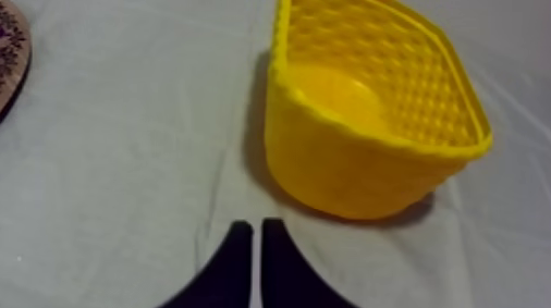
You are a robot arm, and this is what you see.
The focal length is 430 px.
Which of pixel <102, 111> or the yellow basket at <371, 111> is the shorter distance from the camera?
pixel <102, 111>

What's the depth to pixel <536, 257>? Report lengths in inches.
14.7 inches

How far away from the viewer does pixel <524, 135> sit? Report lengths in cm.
51.4 centimetres

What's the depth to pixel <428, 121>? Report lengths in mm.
378 millimetres

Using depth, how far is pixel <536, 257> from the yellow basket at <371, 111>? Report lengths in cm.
23.9 centimetres

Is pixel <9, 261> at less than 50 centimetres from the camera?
yes

